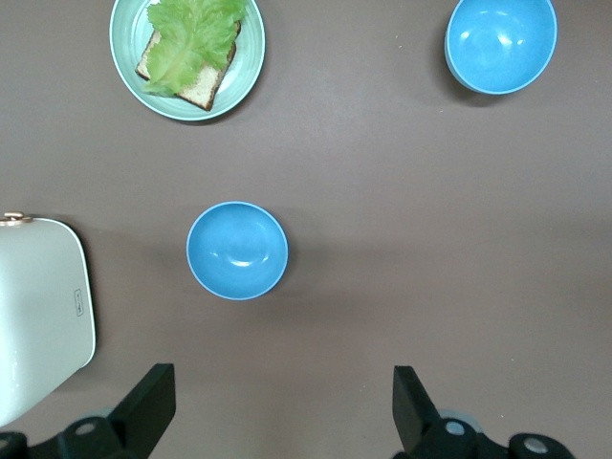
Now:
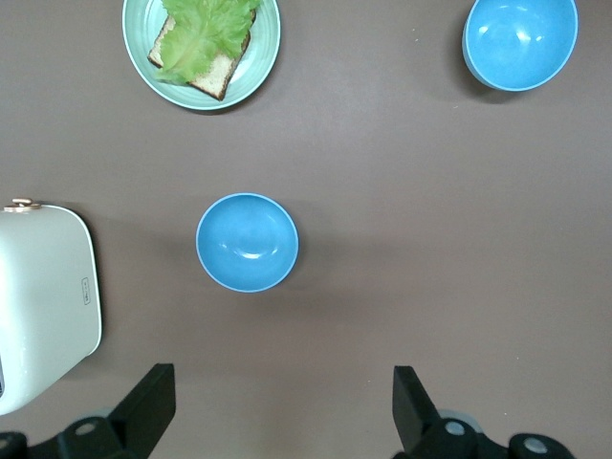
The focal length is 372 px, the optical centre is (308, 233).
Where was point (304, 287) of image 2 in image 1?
[296, 293]
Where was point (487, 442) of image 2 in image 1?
on the gripper
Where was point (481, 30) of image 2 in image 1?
[463, 35]
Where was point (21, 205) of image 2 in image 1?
[13, 218]
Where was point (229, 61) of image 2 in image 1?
[216, 72]
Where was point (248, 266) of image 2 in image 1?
[239, 274]
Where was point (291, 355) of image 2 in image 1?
[285, 362]
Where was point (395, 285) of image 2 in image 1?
[387, 289]
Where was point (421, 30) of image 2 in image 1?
[404, 36]
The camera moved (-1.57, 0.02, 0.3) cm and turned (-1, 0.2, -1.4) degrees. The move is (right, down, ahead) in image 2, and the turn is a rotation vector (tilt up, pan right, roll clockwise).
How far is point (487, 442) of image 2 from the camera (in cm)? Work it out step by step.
Same point in image 1: it moves with the camera, so can't triangulate
Depth ≈ 10.4 cm
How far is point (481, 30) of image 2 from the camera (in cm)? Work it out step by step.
Same point in image 1: (463, 35)
Lens distortion: small
Without the rotation = (463, 35) rotated by (1, -0.2, 1.4) degrees = (468, 31)
Parallax in x = 468 − 481 = -13 px
Pixels from centre = 468 − 308 = 160 px
Depth = (focal length × move right − pixels from centre × move ahead) / parallax = (372 × (-1.57) − 160 × 0.3) / (-13) = (-584.04 − 48) / (-13) = -632.04 / (-13) = 48.6 cm
